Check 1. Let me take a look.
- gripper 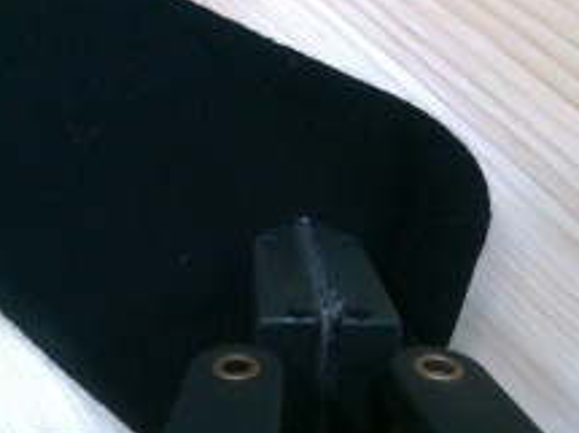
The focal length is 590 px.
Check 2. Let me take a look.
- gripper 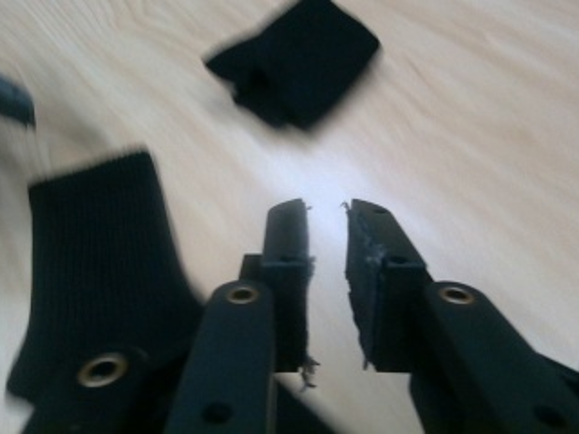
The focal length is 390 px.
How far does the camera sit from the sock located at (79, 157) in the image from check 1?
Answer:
109mm.
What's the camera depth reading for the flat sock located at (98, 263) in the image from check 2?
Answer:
208mm.
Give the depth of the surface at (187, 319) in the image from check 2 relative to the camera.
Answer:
192mm.
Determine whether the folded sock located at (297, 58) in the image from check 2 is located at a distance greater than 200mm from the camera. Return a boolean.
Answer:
True
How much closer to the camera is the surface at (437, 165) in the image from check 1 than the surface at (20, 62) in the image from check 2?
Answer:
199mm.
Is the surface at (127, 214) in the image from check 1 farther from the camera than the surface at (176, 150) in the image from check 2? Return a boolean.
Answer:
False
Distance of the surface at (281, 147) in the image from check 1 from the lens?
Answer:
110mm.
